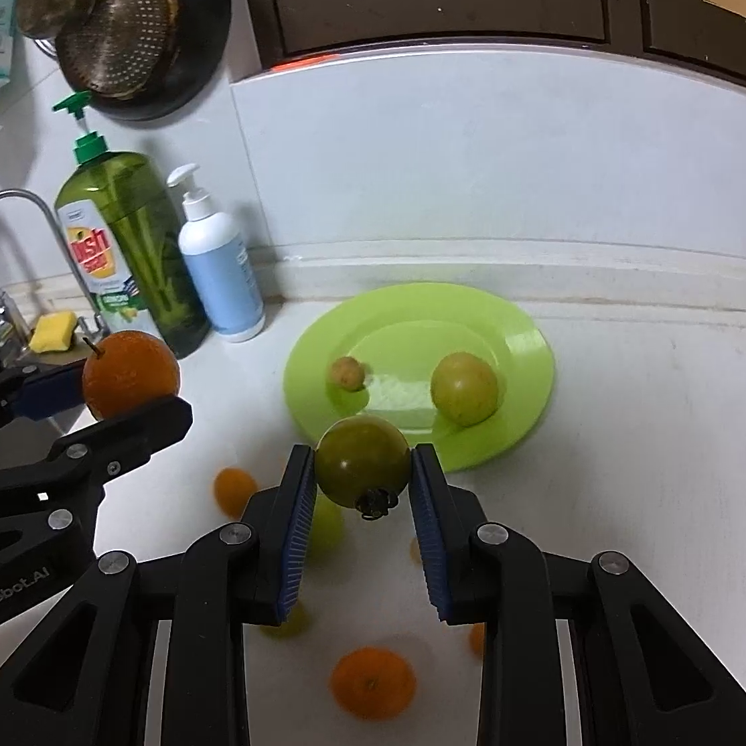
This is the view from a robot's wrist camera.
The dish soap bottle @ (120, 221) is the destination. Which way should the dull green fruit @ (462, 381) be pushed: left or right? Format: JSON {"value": "left"}
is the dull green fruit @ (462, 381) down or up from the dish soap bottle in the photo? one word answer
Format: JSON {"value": "down"}
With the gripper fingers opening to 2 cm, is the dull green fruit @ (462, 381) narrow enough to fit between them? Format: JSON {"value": false}
